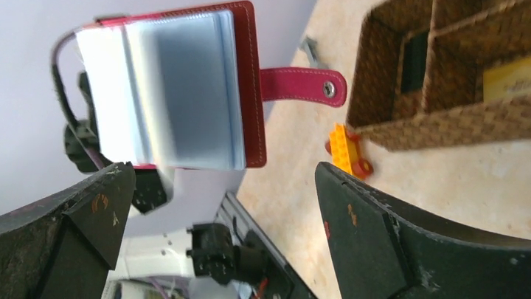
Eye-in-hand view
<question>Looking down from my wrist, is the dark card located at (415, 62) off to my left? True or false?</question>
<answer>False.</answer>
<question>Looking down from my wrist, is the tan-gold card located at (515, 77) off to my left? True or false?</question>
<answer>False.</answer>
